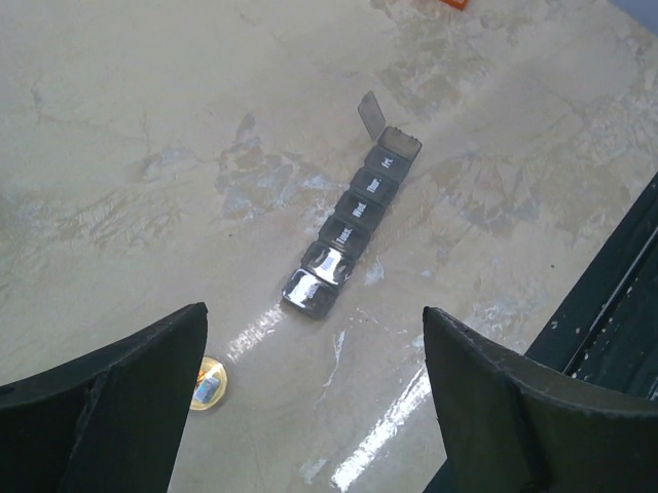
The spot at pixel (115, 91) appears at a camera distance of 37.6 cm.
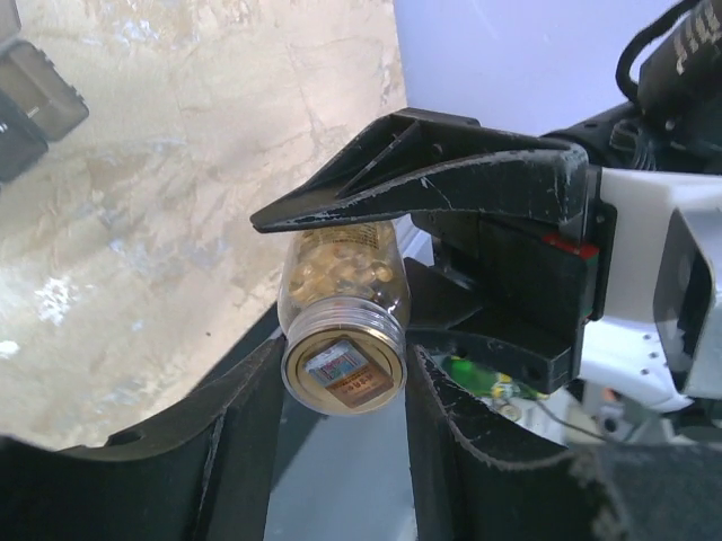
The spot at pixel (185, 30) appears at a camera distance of 28.8 cm.
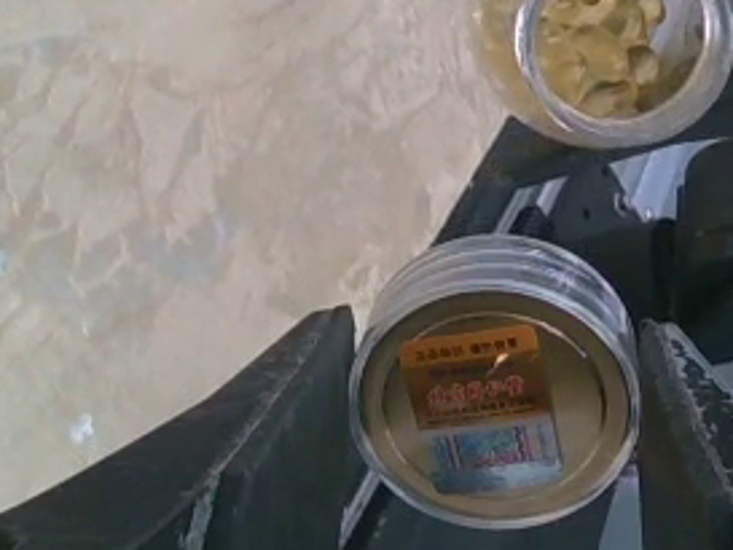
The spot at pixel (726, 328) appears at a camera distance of 43.4 cm.
